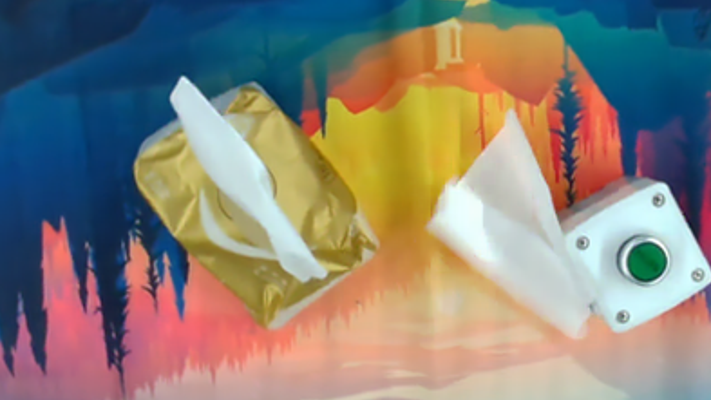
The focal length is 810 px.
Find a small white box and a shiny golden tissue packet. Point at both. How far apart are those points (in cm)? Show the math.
Small white box: pixel (632, 243), depth ≈ 47.9 cm
Shiny golden tissue packet: pixel (221, 236), depth ≈ 48.9 cm
Gap across the image ≈ 24.4 cm
Depth gap = 48.9 − 47.9 = 1.0 cm
Distance = √(gap across the image² + depth gap²) = √(24.4² + 1.0²) = 24.4 cm
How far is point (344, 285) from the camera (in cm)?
55.2
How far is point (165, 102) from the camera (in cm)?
52.5
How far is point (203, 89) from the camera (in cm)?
52.4
